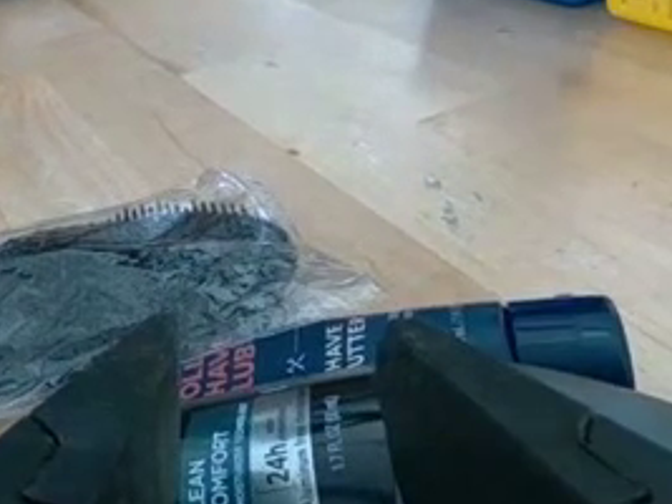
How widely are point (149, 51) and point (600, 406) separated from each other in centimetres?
30.2

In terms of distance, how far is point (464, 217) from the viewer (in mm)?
232

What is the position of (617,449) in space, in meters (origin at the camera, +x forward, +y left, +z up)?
(0.075, -0.023, -0.017)

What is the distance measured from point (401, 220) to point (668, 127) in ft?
0.331

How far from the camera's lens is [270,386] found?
0.408 feet

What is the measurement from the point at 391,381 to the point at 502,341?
1.45 inches

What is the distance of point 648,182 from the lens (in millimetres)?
247

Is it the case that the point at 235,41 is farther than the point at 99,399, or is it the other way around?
the point at 235,41

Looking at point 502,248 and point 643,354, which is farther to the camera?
point 502,248

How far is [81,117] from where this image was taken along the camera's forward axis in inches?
12.07

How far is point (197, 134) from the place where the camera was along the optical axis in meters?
0.287

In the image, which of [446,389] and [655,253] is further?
[655,253]

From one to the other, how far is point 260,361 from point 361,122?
16.9 centimetres

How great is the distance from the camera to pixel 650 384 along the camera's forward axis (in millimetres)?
176

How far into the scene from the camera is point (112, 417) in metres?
0.073

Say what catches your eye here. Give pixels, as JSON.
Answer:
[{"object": "dark blue bottle", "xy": [336, 346]}]

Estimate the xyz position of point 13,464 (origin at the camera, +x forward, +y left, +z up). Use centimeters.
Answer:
(6.4, 2.6, -1.7)

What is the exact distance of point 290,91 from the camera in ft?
1.031
